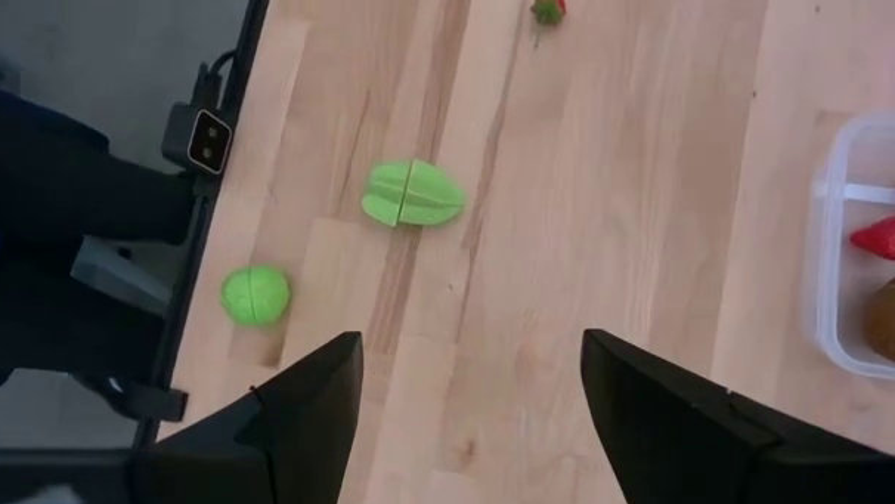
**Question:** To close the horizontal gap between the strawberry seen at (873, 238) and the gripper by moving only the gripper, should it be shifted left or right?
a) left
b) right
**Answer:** b

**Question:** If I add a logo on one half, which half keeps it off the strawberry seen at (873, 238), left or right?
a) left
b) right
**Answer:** a

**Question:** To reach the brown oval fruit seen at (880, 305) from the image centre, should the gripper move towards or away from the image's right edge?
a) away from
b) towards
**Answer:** b

